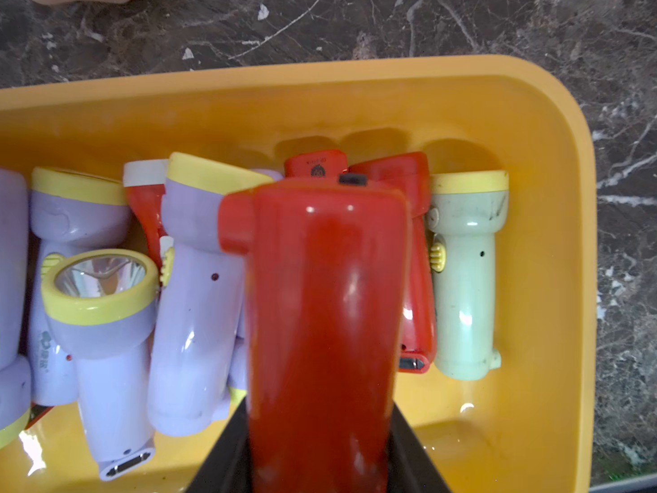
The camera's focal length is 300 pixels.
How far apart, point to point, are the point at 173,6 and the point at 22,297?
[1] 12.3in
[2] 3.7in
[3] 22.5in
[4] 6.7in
4
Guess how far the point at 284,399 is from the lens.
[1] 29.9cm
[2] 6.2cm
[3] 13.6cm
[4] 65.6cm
2
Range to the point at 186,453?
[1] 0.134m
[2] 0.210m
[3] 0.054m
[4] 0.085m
2
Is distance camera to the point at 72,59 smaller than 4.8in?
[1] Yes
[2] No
2
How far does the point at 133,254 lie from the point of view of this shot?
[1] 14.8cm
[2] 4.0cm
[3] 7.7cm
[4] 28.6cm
1
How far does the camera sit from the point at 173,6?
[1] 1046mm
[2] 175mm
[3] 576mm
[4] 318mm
2
